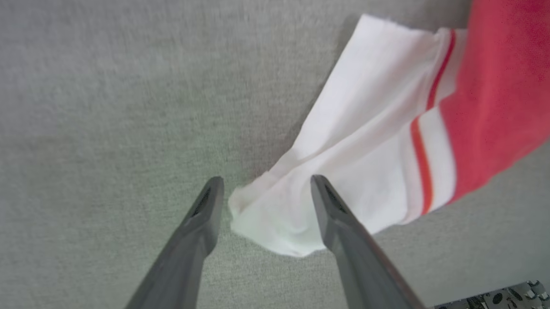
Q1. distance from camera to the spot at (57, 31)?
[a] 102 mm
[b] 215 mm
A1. a

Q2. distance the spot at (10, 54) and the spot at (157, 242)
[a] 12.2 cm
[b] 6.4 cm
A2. a

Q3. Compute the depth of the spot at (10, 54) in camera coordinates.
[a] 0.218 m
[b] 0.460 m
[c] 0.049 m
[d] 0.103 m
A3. d

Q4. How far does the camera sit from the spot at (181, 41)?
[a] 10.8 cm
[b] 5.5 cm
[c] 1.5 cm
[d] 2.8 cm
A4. a

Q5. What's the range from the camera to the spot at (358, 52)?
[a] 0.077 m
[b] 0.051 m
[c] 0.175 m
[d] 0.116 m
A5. d

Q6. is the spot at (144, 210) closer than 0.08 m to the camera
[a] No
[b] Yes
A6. a

